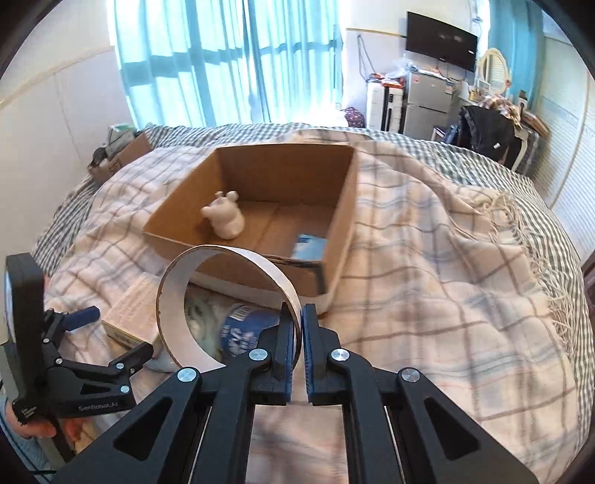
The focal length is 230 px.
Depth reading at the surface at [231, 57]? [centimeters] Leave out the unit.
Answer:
138.1
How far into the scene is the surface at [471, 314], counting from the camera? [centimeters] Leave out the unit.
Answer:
16.9
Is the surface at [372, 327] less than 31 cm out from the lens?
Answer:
Yes.
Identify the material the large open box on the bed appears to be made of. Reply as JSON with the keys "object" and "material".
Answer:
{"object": "large open box", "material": "cardboard"}
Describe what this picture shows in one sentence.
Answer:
Black gripper jaws hold a pale ring-shaped roll over a bed with a plaid blanket, where an open brown box contains a small white figurine, with turquoise curtains and a wall-mounted TV in the background.
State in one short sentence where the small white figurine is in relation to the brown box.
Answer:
The small white figurine is inside the brown box.
